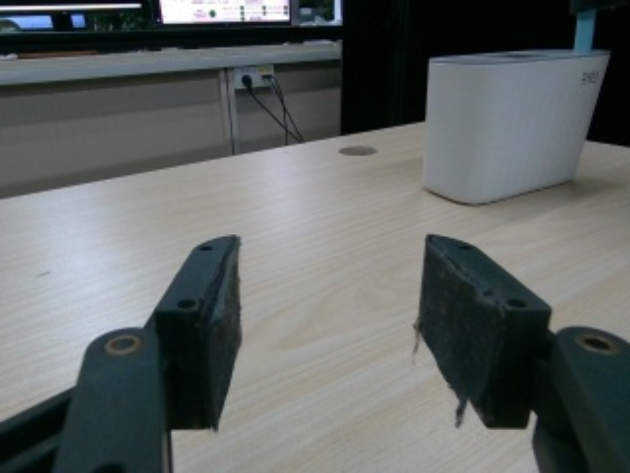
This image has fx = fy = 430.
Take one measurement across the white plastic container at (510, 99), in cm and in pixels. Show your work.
Physical span ≈ 14.2 cm
Edge pixels: (428, 127), (587, 127)
Span in pixels = 587 - 428 = 159 px
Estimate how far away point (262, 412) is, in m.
0.168
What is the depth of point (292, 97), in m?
1.763
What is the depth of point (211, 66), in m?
1.530
